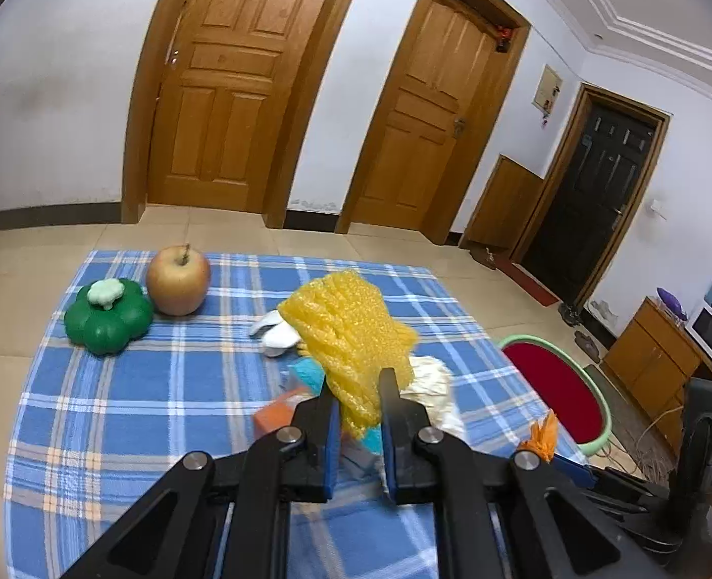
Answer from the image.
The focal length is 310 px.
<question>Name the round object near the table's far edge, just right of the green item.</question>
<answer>An apple</answer>
<question>Depth-wise, how much farther is the spot at (500, 162) than the green broccoli-shaped toy seen at (108, 316)? Use m.</question>
<answer>1.93</answer>
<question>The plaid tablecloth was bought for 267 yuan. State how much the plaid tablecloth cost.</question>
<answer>267 yuan</answer>
<question>The spot at (239, 207) — depth? Use m.</question>
<answer>1.83</answer>
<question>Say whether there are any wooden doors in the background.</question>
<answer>Yes, there are.</answer>
<question>Okay, the spot at (587, 195) versus the apple seen at (178, 280): which one's closer to the camera?</question>
<answer>apple seen at (178, 280)</answer>
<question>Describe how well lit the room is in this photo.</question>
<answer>The room is evenly lit and bright enough to see the objects clearly.</answer>
